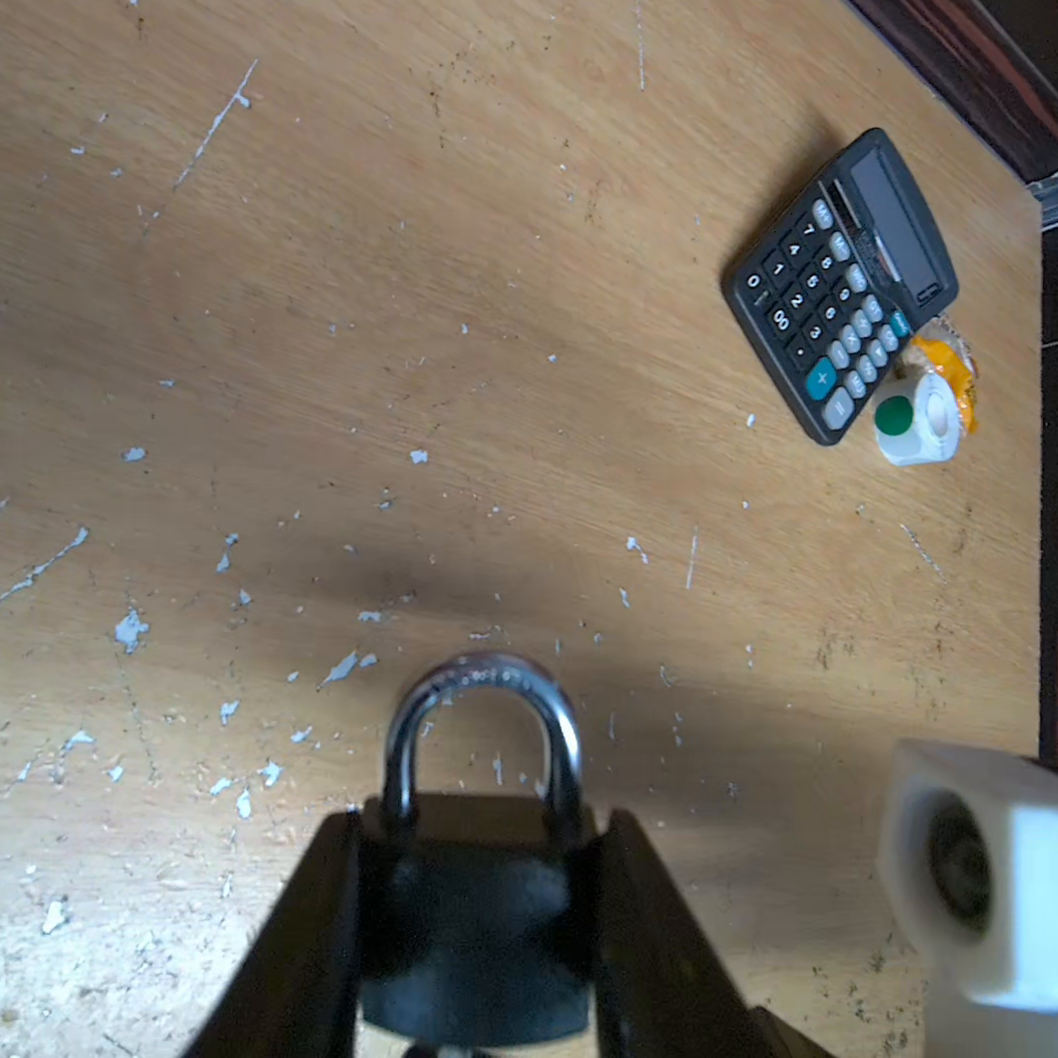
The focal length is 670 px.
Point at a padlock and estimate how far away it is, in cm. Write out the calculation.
Location: (479, 868)
Endpoints: (362, 847), (594, 852)
Size in pixels = √((594 − 362)² + (852 − 847)²) = 232 px
True size ≈ 2.8 cm
Distance from the camera = focal length × true size ÷ size in pixels = 670 × 2.8 ÷ 232 = 8.1 cm
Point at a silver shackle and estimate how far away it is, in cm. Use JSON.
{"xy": [506, 672], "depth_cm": 8.4}
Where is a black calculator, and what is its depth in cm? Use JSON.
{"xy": [847, 275], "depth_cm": 39.9}
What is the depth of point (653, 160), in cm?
36.1
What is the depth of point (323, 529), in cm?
25.2
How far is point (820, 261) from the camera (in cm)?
39.0
